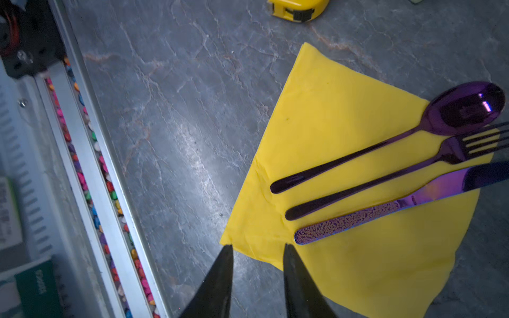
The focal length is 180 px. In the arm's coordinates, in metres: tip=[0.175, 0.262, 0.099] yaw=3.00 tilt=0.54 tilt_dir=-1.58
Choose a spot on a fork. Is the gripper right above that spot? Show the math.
Fork: pixel (367, 185)
Spot straight below the gripper: (262, 212)
Offset right in the picture: about 0.102 m
Offset up in the picture: about 0.025 m
Picture right, in the arm's axes = (cos(yaw), sin(yaw)) = (cos(3.00), sin(3.00)) = (-0.990, 0.141)
Picture up, in the arm's axes = (-sin(yaw), cos(yaw)) = (-0.141, -0.990)
Move = offset right * picture right + offset up * picture up = 0.102 * (-0.990, 0.141) + 0.025 * (-0.141, -0.990) = (-0.105, -0.010) m
Goal = tip + move = (0.175, 0.262) + (-0.105, -0.010) = (0.070, 0.252) m
Distance to move = sqrt((-0.105)^2 + (-0.010)^2) = 0.105 m
Lined up (within 0.02 m)? 0.105 >= 0.02, so no
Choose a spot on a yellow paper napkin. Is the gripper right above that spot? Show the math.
Yellow paper napkin: pixel (344, 124)
Spot straight below the gripper: (262, 212)
Offset right in the picture: about 0.082 m
Offset up in the picture: about 0.082 m
Picture right, in the arm's axes = (cos(yaw), sin(yaw)) = (cos(3.00), sin(3.00)) = (-0.990, 0.141)
Picture up, in the arm's axes = (-sin(yaw), cos(yaw)) = (-0.141, -0.990)
Move = offset right * picture right + offset up * picture up = 0.082 * (-0.990, 0.141) + 0.082 * (-0.141, -0.990) = (-0.093, -0.070) m
Goal = tip + move = (0.175, 0.262) + (-0.093, -0.070) = (0.082, 0.192) m
Distance to move = sqrt((-0.093)^2 + (-0.070)^2) = 0.116 m
Lined up (within 0.02 m)? 0.116 >= 0.02, so no
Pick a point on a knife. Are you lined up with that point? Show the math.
Knife: pixel (386, 211)
Spot straight below the gripper: (262, 212)
Offset right in the picture: about 0.117 m
Offset up in the picture: about 0.004 m
Picture right, in the arm's axes = (cos(yaw), sin(yaw)) = (cos(3.00), sin(3.00)) = (-0.990, 0.141)
Picture up, in the arm's axes = (-sin(yaw), cos(yaw)) = (-0.141, -0.990)
Move = offset right * picture right + offset up * picture up = 0.117 * (-0.990, 0.141) + 0.004 * (-0.141, -0.990) = (-0.116, 0.013) m
Goal = tip + move = (0.175, 0.262) + (-0.116, 0.013) = (0.059, 0.275) m
Distance to move = sqrt((-0.116)^2 + 0.013^2) = 0.117 m
Lined up (within 0.02 m)? 0.117 >= 0.02, so no
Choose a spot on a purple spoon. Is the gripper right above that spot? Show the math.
Purple spoon: pixel (386, 143)
Spot straight below the gripper: (262, 212)
Offset right in the picture: about 0.119 m
Offset up in the picture: about 0.063 m
Picture right, in the arm's axes = (cos(yaw), sin(yaw)) = (cos(3.00), sin(3.00)) = (-0.990, 0.141)
Picture up, in the arm's axes = (-sin(yaw), cos(yaw)) = (-0.141, -0.990)
Move = offset right * picture right + offset up * picture up = 0.119 * (-0.990, 0.141) + 0.063 * (-0.141, -0.990) = (-0.127, -0.046) m
Goal = tip + move = (0.175, 0.262) + (-0.127, -0.046) = (0.048, 0.216) m
Distance to move = sqrt((-0.127)^2 + (-0.046)^2) = 0.135 m
Lined up (within 0.02 m)? 0.135 >= 0.02, so no
